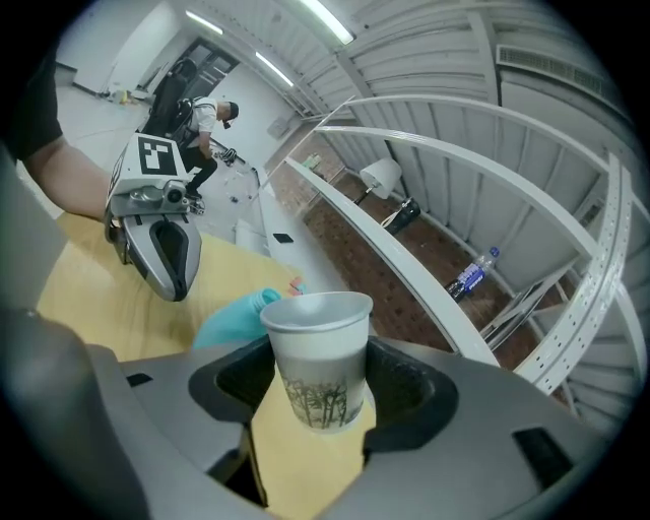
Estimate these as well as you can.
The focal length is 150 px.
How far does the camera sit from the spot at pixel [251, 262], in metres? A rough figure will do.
0.37 m.
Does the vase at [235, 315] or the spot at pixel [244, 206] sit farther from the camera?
The spot at pixel [244, 206].
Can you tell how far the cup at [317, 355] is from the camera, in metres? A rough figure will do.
0.06 m.
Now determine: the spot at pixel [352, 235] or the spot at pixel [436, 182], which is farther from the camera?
The spot at pixel [352, 235].
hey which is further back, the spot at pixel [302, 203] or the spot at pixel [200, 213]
The spot at pixel [302, 203].
